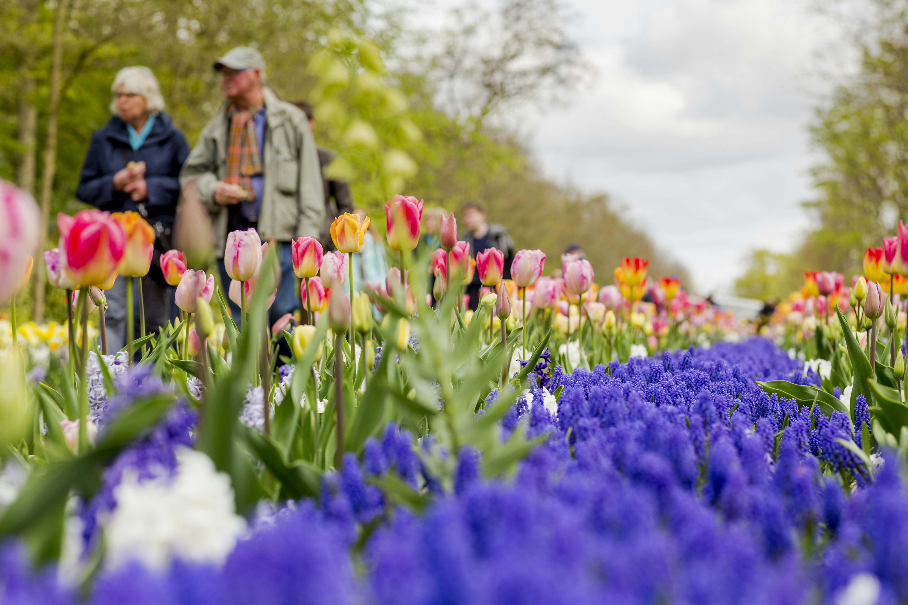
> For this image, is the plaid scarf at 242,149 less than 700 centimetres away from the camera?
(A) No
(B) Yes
(B) Yes
